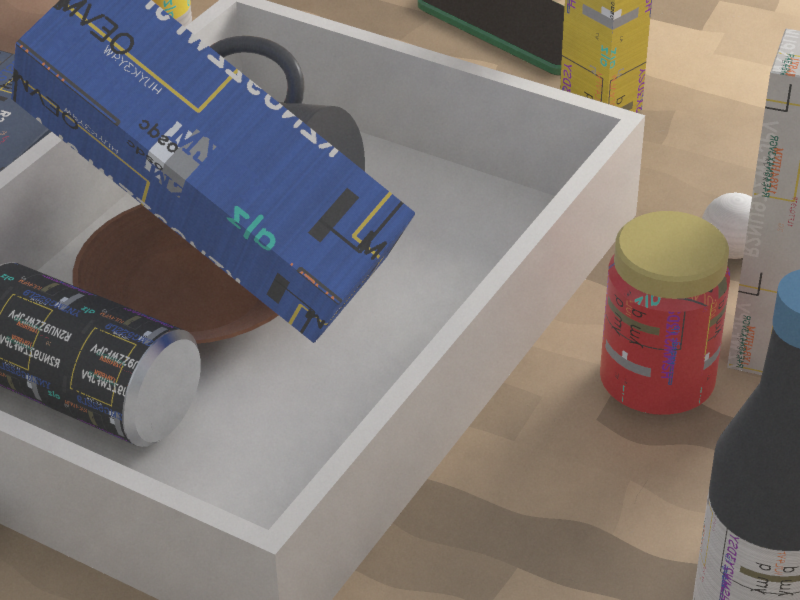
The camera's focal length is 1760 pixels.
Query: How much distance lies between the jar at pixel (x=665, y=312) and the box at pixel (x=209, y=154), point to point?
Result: 9.7 inches
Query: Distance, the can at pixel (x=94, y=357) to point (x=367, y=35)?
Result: 12.7 inches
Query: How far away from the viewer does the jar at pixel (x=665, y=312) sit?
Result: 35.7 inches
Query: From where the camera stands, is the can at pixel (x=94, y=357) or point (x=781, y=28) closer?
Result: The can at pixel (x=94, y=357)
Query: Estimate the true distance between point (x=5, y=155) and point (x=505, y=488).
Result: 14.6 inches
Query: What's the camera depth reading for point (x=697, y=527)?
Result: 35.4 inches
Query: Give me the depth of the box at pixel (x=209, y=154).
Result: 35.0 inches
